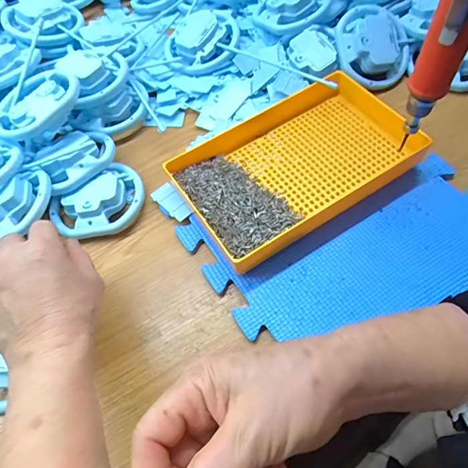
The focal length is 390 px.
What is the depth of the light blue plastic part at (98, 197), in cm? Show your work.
Opposite edges: (58, 231), (143, 182)
True span: about 10.6 cm
Apparent span = sqrt((143 - 58)^2 + (231 - 182)^2) = 98 px
Depth = focal length * true span / apparent span = 390 * 10.6 / 98 = 42.2 cm
